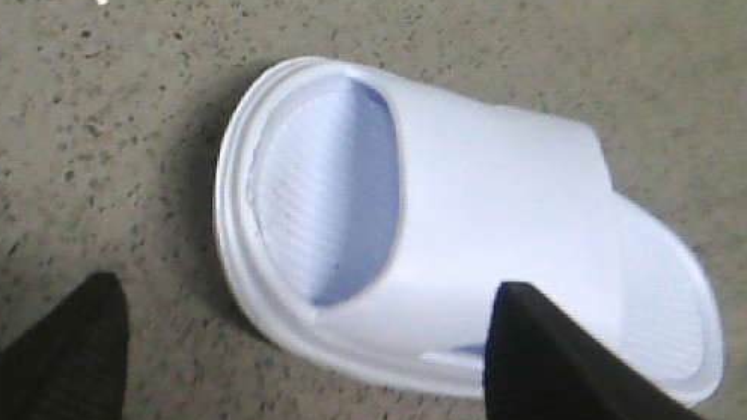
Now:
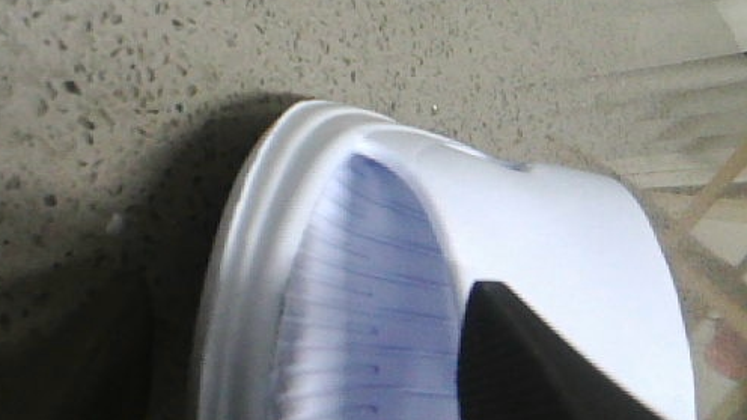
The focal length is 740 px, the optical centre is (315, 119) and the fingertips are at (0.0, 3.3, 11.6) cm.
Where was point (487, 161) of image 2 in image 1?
[457, 96]
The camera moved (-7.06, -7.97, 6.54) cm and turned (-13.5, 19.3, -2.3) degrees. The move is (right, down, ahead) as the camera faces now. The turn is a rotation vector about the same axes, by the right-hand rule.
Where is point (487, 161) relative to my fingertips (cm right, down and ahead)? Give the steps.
In image 1: (457, 96)
Lens distortion: small
Without the rotation = (457, 96) rotated by (13.5, -19.3, 2.3) degrees = (209, -83)
Shift in x = 209 - 487 = -278 px
Pixels from centre = 209 - 315 = -106 px
Depth = (focal length * move right - pixels from centre * move ahead) / shift = (740 * (-7.06) - (-106) * 6.54) / (-278) = (-5224.4 - (-693.24)) / (-278) = -4531.16 / (-278) = 16.3 cm
Right of the camera = (x - centre x) * depth / focal length = (487 - 315) * 16.3 / 740 = 3.8 cm
Down from the camera = (y - centre y) * depth / focal length = (161 - 119) * 16.3 / 740 = 0.9 cm
Offset = (right, down, depth) - fingertips = (3.8, 0.9, 16.3) - (0.0, 3.3, 11.6) = (3.8, -2.4, 4.7) cm
Is that point where the fingertips would close? no
